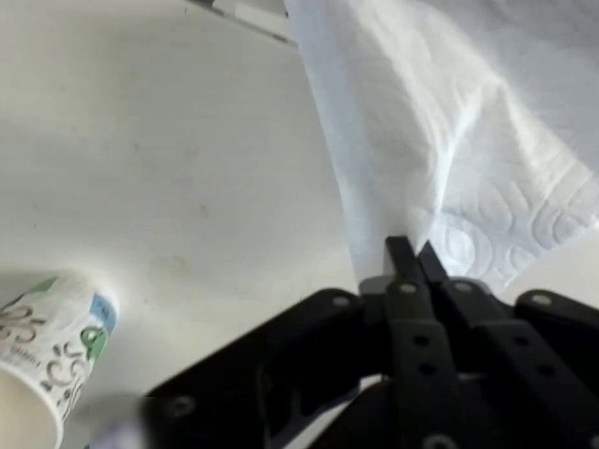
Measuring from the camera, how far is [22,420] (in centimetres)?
28.3

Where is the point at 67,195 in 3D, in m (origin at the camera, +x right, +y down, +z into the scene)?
(-0.159, -0.020, 0.333)

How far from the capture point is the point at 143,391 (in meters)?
0.40

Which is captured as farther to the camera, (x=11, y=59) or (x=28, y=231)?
(x=28, y=231)

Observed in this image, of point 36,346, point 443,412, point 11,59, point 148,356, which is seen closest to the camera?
point 443,412

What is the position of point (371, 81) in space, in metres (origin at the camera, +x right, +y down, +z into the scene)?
(0.023, -0.045, 0.147)

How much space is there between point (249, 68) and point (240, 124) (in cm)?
3.5

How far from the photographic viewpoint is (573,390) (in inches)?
3.11

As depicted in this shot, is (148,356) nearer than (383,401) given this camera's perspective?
No

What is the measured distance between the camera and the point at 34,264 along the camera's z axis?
0.36m

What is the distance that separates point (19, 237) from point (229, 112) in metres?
0.18

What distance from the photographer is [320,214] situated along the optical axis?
32.5 cm

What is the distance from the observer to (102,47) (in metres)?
0.29

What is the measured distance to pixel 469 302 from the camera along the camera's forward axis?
0.12 m

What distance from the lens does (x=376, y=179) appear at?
0.16 metres

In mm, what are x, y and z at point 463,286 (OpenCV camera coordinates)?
(45, 17, 129)

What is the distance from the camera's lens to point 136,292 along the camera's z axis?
361mm

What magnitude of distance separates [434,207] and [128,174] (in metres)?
0.23

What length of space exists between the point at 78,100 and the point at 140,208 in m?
0.08

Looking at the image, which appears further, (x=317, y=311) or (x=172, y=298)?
(x=172, y=298)

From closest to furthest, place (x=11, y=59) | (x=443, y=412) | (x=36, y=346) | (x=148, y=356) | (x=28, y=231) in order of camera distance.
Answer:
(x=443, y=412) < (x=36, y=346) < (x=11, y=59) < (x=28, y=231) < (x=148, y=356)

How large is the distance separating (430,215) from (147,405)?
10.7cm

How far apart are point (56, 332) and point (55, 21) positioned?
7.27 inches
